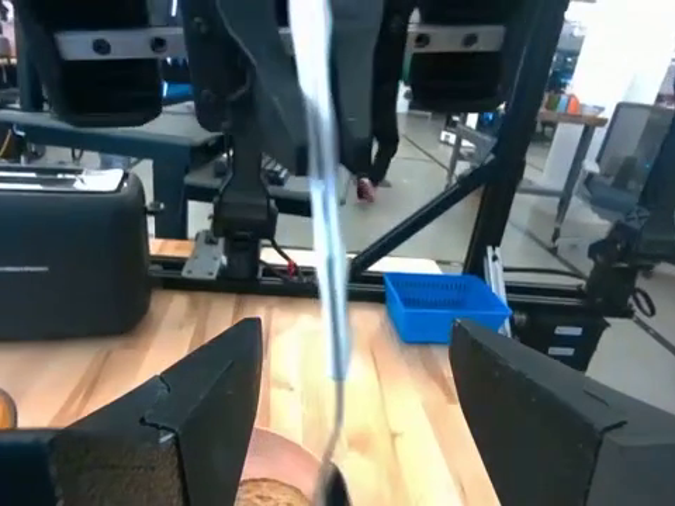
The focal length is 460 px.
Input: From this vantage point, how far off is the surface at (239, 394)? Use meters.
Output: 0.08 meters
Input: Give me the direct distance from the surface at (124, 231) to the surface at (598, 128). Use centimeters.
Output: 383 centimeters
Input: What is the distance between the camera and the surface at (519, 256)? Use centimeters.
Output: 299 centimeters
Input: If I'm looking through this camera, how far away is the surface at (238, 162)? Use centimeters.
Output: 60 centimeters
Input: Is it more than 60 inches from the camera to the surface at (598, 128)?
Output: Yes
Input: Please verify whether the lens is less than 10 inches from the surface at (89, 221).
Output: No
